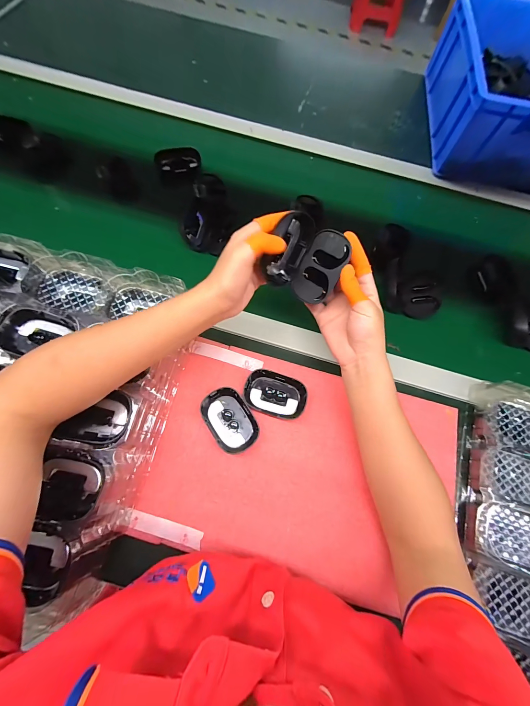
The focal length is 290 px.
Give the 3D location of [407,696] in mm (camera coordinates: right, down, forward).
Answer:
(102, 247, 209)

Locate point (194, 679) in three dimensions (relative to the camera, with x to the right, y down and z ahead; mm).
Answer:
(-40, 187, 166)

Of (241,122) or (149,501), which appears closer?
(149,501)

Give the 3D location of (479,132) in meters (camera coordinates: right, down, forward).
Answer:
(0.384, -0.394, 0.520)

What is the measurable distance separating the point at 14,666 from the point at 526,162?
0.917 meters

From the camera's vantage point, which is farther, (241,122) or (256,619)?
(241,122)

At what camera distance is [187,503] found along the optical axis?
0.373m

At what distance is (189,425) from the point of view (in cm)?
40.5

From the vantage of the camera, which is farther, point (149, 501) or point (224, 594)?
point (149, 501)

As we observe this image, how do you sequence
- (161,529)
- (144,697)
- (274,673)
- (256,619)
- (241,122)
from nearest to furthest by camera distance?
1. (144,697)
2. (274,673)
3. (256,619)
4. (161,529)
5. (241,122)

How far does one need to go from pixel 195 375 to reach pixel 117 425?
0.125m

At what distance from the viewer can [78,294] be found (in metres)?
0.394

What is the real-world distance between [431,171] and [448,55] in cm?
28.2

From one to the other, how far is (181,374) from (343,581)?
334 millimetres

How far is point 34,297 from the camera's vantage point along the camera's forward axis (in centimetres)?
38.3

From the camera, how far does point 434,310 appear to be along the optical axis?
473 millimetres

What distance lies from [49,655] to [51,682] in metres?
0.011

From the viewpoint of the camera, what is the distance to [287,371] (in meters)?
0.434

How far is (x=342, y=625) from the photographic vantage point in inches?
9.77

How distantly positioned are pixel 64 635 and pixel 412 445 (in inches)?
13.06

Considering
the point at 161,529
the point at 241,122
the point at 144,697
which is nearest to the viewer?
the point at 144,697

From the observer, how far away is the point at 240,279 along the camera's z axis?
310mm

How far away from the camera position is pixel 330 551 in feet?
1.190
